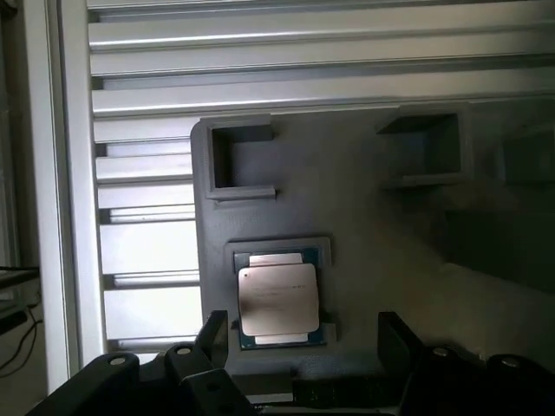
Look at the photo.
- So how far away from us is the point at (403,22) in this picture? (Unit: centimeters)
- Depth: 20.1 cm.
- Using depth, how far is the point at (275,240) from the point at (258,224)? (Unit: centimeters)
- Somewhere around 1.5 cm.
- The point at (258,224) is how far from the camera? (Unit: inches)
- The point at (258,224) sits about 7.7 in away.
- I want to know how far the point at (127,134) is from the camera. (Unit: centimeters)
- Close to 20.3 cm.
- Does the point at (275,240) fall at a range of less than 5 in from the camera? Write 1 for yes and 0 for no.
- 0
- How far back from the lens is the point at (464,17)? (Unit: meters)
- Looks like 0.201 m.
